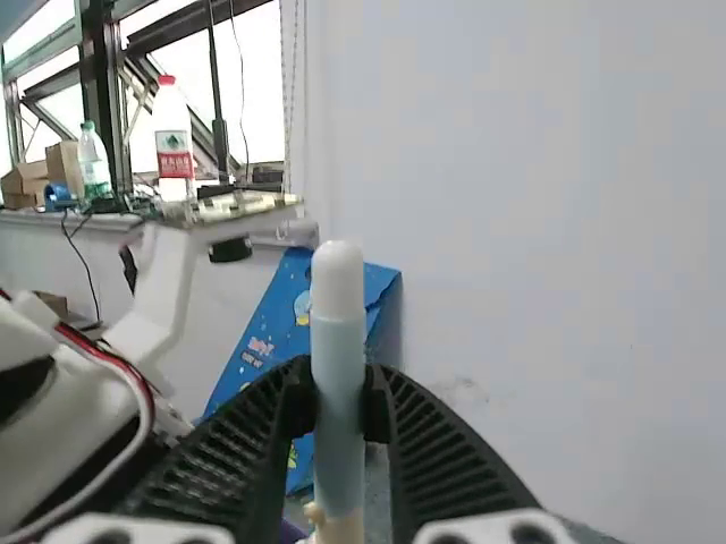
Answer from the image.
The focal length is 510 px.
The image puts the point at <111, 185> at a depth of 141.2 cm.
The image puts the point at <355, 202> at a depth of 62.0 cm.
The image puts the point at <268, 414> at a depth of 10.5 cm.
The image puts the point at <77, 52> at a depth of 151.3 cm.
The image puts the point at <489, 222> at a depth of 50.7 cm.
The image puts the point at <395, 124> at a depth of 57.0 cm.
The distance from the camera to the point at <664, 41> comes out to 39.2 cm.
